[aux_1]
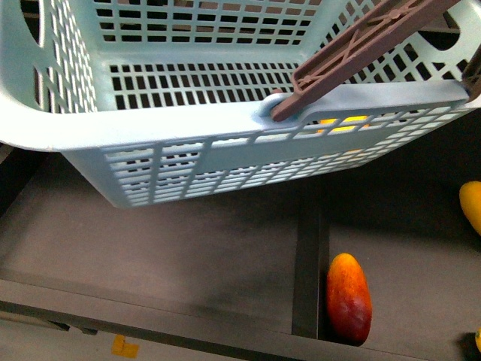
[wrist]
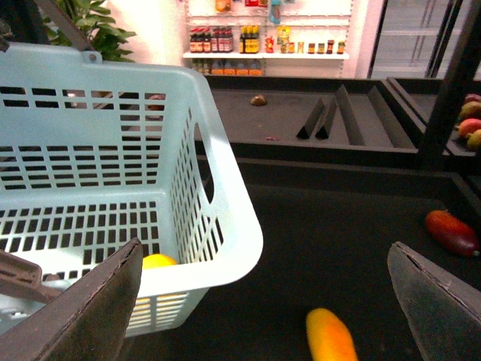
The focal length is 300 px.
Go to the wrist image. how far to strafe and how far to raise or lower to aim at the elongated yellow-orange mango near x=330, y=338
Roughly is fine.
I'd say 4 inches right and 12 inches down.
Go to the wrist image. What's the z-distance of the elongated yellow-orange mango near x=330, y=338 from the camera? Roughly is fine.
The elongated yellow-orange mango near x=330, y=338 sits about 15 inches away.
